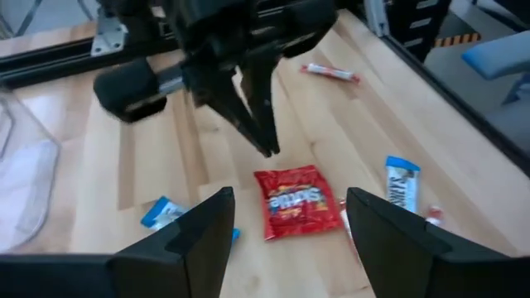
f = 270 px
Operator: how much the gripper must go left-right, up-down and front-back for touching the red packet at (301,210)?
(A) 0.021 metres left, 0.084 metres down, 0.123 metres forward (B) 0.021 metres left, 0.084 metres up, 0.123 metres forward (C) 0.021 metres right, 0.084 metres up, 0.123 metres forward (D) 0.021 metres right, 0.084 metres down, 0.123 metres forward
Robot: D
